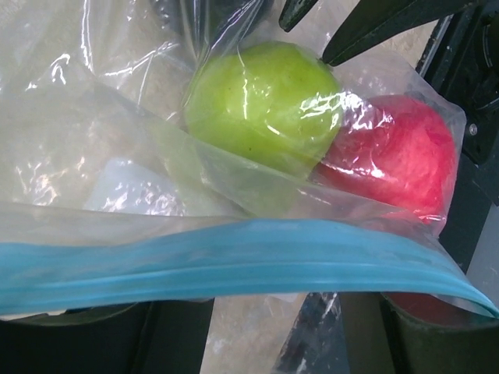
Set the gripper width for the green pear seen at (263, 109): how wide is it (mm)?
68
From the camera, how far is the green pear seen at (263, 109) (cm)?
14.0
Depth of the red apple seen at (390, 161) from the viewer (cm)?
16.6
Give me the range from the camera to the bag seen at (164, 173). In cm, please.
17.3
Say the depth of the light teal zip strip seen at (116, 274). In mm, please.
89
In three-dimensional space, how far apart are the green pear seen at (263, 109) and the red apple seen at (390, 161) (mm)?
68
